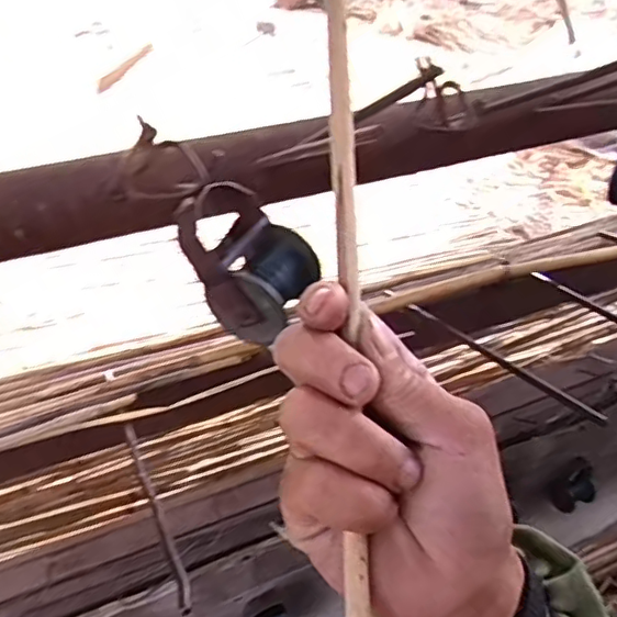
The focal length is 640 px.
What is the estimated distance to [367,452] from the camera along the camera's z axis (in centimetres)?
19.9

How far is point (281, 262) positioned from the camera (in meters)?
0.323

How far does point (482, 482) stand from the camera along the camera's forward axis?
0.206 metres

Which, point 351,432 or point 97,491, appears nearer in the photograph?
point 351,432

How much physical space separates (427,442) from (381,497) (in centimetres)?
2.5

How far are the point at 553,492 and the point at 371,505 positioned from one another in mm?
761

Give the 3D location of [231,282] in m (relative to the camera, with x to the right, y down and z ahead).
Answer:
(-0.036, -0.012, 0.306)

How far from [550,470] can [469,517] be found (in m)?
0.692

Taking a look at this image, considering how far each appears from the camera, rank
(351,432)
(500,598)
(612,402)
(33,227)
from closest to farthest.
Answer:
1. (351,432)
2. (500,598)
3. (33,227)
4. (612,402)

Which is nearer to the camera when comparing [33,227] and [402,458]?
[402,458]

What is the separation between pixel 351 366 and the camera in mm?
205

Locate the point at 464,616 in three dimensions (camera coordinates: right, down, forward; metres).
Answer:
(0.055, 0.107, 0.215)

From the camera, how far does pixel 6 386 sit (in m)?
0.650

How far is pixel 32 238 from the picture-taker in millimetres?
536

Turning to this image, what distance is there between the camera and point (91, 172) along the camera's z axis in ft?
1.767

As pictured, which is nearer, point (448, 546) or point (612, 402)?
point (448, 546)

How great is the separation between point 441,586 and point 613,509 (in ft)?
2.789

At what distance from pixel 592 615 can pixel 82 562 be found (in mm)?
476

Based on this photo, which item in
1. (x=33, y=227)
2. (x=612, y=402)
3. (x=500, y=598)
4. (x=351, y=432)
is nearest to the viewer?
(x=351, y=432)

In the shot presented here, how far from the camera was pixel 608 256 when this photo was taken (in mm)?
779

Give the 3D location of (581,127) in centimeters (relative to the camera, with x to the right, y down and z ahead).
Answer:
(27.5, -18.1, 64.4)

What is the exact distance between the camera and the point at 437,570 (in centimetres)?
20.9

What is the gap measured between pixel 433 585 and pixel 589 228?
808mm
